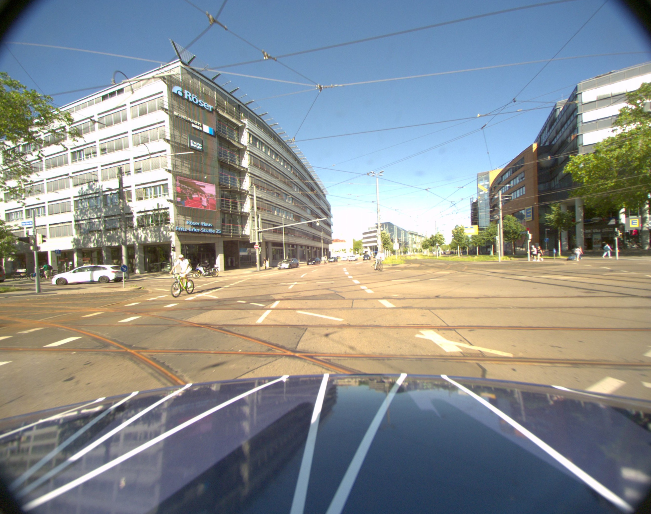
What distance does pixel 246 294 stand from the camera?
1061cm

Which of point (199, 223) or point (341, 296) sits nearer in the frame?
point (341, 296)

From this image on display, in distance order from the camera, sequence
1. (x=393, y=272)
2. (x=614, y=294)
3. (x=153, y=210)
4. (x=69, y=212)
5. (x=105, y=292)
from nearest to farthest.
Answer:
(x=614, y=294), (x=105, y=292), (x=393, y=272), (x=153, y=210), (x=69, y=212)

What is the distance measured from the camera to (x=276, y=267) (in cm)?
3556

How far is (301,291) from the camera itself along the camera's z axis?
11.0 metres

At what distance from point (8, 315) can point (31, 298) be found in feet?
17.6

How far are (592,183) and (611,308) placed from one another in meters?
33.7

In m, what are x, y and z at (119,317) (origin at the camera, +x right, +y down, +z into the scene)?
(-6.38, 1.77, 7.03)

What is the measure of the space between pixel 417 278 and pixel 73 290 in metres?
20.9

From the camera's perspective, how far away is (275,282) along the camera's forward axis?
15.0m

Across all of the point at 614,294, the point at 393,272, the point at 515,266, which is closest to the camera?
the point at 614,294

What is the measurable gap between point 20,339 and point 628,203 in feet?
153

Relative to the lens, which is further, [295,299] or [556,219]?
[556,219]

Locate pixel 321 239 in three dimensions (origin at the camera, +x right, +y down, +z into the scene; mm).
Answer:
(-1654, -6294, 70589)

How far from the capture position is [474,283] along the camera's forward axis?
11.1 meters

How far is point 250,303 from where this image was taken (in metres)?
8.48

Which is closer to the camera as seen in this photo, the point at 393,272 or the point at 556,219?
the point at 393,272

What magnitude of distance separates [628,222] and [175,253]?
80368 mm

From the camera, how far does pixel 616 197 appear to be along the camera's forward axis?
2825 cm

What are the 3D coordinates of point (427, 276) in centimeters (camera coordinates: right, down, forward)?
(644, 111, 1468)

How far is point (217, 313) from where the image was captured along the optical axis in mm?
7148

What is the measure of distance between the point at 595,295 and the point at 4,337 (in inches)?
668

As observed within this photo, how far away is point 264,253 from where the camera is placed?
38654mm
